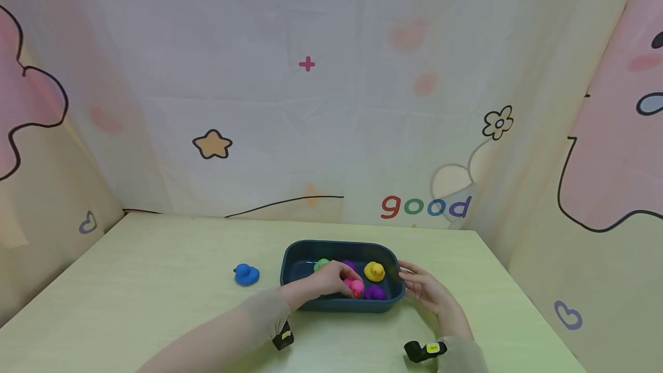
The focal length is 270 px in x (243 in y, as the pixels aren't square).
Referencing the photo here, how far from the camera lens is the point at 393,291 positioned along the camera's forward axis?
1.881 ft

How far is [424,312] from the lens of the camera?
20.27 inches

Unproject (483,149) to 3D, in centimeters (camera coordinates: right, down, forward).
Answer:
(40.0, -10.9, 68.1)

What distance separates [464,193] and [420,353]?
0.482 m

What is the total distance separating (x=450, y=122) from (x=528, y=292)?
1.560ft

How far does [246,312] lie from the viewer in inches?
15.09

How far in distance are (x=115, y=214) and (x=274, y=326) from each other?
608 millimetres

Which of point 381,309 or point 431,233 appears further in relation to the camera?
point 431,233

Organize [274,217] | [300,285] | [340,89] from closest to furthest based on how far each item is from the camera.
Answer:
[300,285], [340,89], [274,217]

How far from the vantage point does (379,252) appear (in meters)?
0.618

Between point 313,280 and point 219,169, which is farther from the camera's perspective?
point 219,169

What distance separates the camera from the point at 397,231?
0.775 metres

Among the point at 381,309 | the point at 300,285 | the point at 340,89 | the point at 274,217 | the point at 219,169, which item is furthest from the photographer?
the point at 274,217

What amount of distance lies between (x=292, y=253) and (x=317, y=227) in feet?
0.622

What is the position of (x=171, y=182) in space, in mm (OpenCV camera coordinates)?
(-410, -14, 698)

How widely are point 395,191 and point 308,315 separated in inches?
16.49

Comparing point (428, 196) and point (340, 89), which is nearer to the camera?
point (340, 89)

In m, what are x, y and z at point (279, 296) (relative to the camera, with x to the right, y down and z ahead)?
(-0.075, 0.192, 0.419)

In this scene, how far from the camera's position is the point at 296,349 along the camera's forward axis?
45.3cm

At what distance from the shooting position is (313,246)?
0.633 m

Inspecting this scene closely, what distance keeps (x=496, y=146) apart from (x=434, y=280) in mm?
426

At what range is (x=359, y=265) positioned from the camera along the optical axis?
64.0 centimetres

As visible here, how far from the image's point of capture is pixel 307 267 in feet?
2.025
